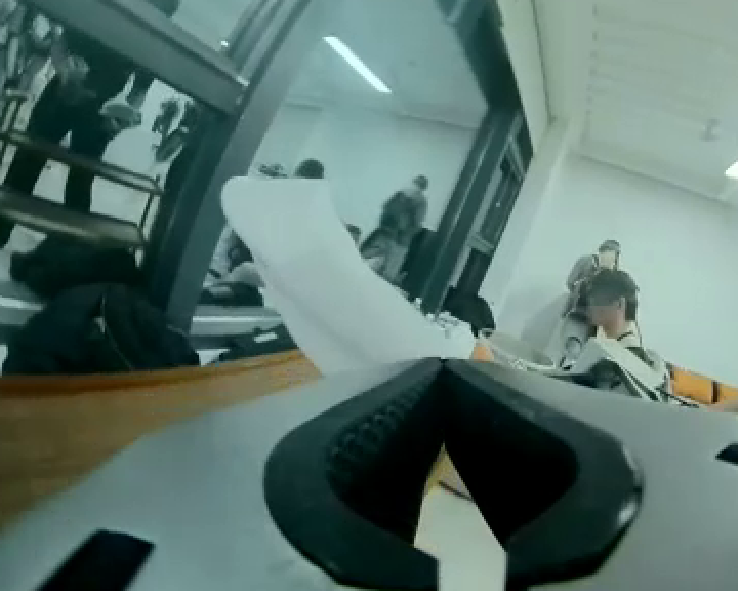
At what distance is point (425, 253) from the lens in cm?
214.4

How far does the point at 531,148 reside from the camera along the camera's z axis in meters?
2.33

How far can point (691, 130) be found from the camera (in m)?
1.61

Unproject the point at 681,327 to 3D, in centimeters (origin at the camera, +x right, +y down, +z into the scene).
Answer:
(344.3, 59.8, 249.2)

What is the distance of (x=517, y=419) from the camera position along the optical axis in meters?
0.07

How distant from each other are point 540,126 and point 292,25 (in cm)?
260.6

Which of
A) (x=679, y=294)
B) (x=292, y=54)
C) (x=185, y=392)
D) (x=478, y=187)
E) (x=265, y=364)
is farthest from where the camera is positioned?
(x=679, y=294)

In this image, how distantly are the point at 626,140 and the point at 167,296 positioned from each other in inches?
161.48

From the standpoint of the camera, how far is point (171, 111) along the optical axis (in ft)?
1.86

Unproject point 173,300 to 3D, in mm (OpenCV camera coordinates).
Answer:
(-456, 28, 702)

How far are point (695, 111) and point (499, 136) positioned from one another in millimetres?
1925

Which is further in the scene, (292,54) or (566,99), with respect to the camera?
(566,99)

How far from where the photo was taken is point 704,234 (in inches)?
89.42

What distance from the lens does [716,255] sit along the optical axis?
2.21 metres

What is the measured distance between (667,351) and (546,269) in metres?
1.76

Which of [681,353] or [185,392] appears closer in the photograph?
[185,392]

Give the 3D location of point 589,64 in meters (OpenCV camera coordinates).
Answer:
(1.844, -1.911, 1.701)

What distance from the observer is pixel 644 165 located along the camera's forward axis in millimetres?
2515

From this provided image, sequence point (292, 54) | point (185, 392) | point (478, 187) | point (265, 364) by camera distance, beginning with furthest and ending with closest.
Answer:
1. point (478, 187)
2. point (292, 54)
3. point (265, 364)
4. point (185, 392)

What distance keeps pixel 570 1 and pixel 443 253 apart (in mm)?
1884

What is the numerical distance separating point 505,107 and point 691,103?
1.75m

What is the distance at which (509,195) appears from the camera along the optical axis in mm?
2639

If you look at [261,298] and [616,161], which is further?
[616,161]
